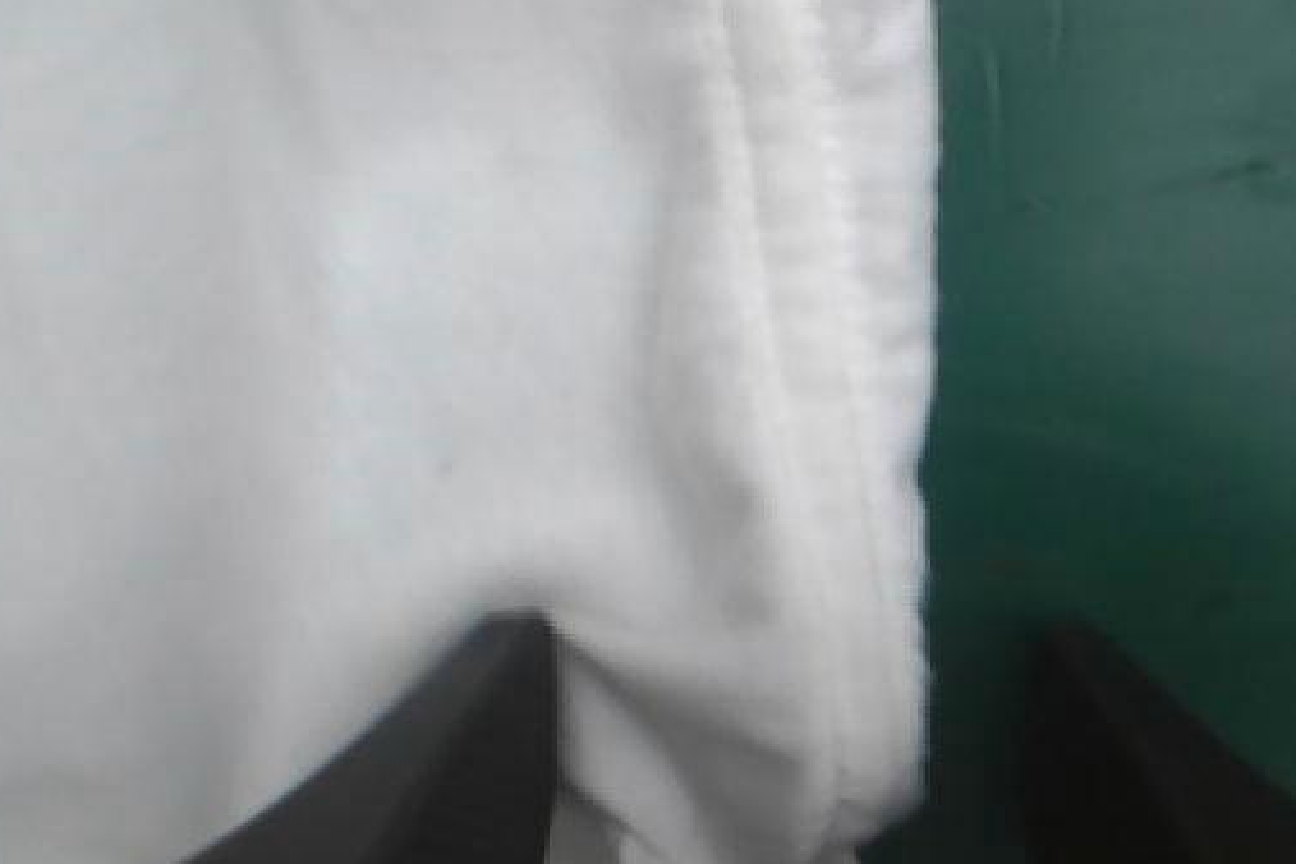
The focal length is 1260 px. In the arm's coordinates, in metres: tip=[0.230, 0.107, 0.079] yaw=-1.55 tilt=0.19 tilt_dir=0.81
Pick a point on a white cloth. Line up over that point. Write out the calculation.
White cloth: at (448, 187)
Where the gripper would land: (791, 709)
Gap right in the picture ~ -0.033 m
Gap up in the picture ~ 0.050 m
Picture right, in the arm's axes = (cos(yaw), sin(yaw)) = (cos(-1.55), sin(-1.55)) = (0.021, -1.000)
Picture up, in the arm's axes = (-sin(yaw), cos(yaw)) = (1.000, 0.021)
Move = gap right * picture right + gap up * picture up = -0.033 * (0.021, -1.000) + 0.050 * (1.000, 0.021) = (0.049, 0.034) m
New position = tip + move = (0.230, 0.107) + (0.049, 0.034) = (0.279, 0.141) m
Distance to move = sqrt(0.049**2 + 0.034**2) = 0.060 m
Lined up already (within 0.02 m)? 0.060 >= 0.02, so no
